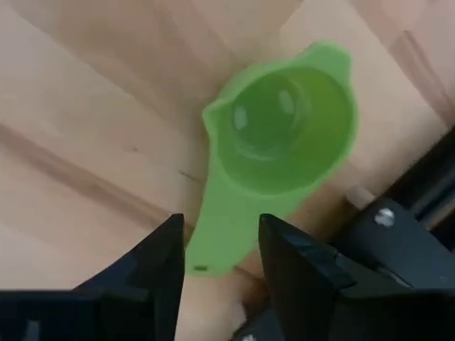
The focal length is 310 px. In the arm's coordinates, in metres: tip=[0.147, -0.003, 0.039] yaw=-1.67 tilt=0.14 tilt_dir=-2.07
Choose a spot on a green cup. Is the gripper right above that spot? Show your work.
Green cup: at (284, 123)
Spot straight below the gripper: (212, 191)
Error right in the image ≈ 0.039 m
Error up in the image ≈ 0.023 m
Image right, in the arm's axes = (cos(yaw), sin(yaw)) = (cos(-1.67), sin(-1.67)) = (-0.099, -0.995)
Image up, in the arm's axes = (-sin(yaw), cos(yaw)) = (0.995, -0.099)
Move = error right × image right + error up × image up = 0.039 × (-0.099, -0.995) + 0.023 × (0.995, -0.099) = (0.019, -0.041) m
Target = tip + move = (0.147, -0.003) + (0.019, -0.041) = (0.166, -0.044) m
Distance to move = √(0.019² + (-0.041)²) = 0.045 m
Lined up (within 0.02 m)? 0.045 ≥ 0.02, so no
